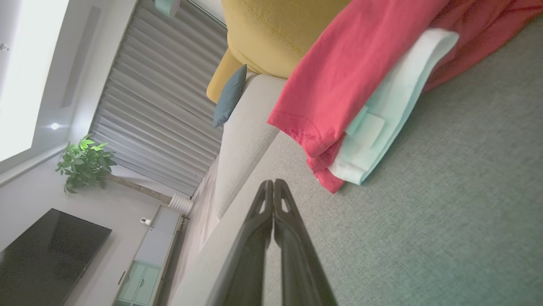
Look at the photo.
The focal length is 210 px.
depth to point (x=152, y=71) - 328cm.
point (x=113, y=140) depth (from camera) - 364cm.
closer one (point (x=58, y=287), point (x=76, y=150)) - Point (x=58, y=287).
